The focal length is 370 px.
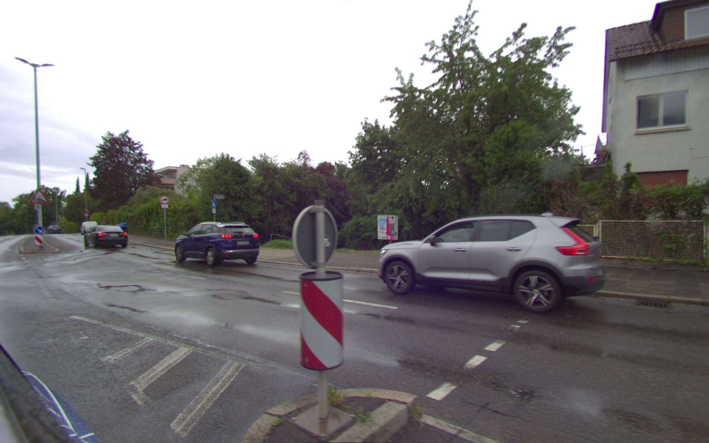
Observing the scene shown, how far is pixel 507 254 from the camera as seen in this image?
6343 millimetres

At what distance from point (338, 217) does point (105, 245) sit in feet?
71.3

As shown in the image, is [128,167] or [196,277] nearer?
[196,277]

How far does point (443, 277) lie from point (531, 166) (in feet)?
22.9

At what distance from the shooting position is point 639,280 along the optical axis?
5.11 meters

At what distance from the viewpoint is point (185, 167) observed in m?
71.2

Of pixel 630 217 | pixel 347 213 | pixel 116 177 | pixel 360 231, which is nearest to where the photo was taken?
pixel 630 217

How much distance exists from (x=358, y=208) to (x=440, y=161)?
21.0m

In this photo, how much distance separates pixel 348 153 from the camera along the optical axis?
32064 mm

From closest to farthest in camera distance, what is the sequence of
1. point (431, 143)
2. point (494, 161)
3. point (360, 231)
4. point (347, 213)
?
1. point (494, 161)
2. point (431, 143)
3. point (360, 231)
4. point (347, 213)

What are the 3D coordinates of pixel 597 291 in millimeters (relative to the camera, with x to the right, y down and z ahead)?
(3716, 1033, 5511)

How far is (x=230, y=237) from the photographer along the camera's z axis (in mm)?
12639

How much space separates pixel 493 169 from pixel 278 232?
1959 cm

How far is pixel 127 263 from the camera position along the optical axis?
50.0 ft

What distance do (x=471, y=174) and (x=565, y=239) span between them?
34.0 ft

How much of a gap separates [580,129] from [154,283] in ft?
54.7

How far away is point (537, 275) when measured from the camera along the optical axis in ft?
19.7

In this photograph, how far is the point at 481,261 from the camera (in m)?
6.48

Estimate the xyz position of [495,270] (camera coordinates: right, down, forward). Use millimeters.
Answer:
(2588, 859, 6501)

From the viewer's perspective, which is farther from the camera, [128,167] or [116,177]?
[128,167]

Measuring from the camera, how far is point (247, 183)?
27.6 meters

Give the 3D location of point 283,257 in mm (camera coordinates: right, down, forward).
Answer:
(-3010, 1641, 16896)

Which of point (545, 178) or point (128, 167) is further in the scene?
point (128, 167)
